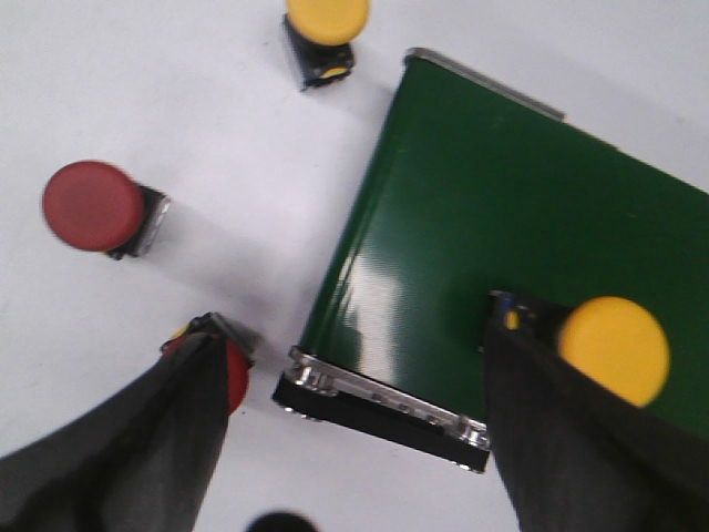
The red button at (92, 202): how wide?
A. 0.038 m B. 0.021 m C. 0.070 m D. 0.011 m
A
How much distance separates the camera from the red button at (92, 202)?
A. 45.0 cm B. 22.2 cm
B
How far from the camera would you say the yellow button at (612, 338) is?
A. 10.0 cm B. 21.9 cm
B
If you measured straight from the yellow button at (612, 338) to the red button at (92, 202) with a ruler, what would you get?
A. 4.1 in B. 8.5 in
B
